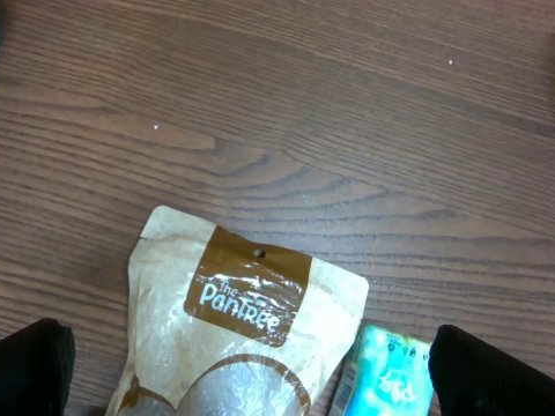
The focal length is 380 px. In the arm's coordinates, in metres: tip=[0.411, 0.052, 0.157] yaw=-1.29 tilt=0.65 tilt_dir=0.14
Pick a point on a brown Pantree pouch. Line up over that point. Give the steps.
Brown Pantree pouch: pixel (245, 310)
Going straight down, the gripper lands at: (223, 305)
Gap right in the image ~ 0.013 m
Gap up in the image ~ -0.004 m
Image right, in the arm's axes = (cos(yaw), sin(yaw)) = (cos(-1.29), sin(-1.29)) = (0.277, -0.961)
Image up, in the arm's axes = (-sin(yaw), cos(yaw)) = (0.961, 0.277)
Move = gap right * image right + gap up * image up = 0.013 * (0.277, -0.961) + (-0.004) * (0.961, 0.277) = (0.000, -0.014) m
Goal = tip + move = (0.411, 0.052) + (0.000, -0.014) = (0.411, 0.038) m
Length of the move = sqrt(0.000**2 + (-0.014)**2) = 0.014 m
Lined up before moving (within 0.02 m)? 0.014 < 0.02, so yes
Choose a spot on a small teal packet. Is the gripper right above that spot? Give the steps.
Small teal packet: pixel (384, 388)
Going straight down, the gripper lands at: (223, 305)
Gap right in the image ~ 0.100 m
Gap up in the image ~ -0.051 m
Image right, in the arm's axes = (cos(yaw), sin(yaw)) = (cos(-1.29), sin(-1.29)) = (0.277, -0.961)
Image up, in the arm's axes = (-sin(yaw), cos(yaw)) = (0.961, 0.277)
Move = gap right * image right + gap up * image up = 0.100 * (0.277, -0.961) + (-0.051) * (0.961, 0.277) = (-0.021, -0.110) m
Goal = tip + move = (0.411, 0.052) + (-0.021, -0.110) = (0.390, -0.058) m
Length of the move = sqrt((-0.021)**2 + (-0.110)**2) = 0.112 m
Lined up (within 0.02 m)? 0.112 >= 0.02, so no
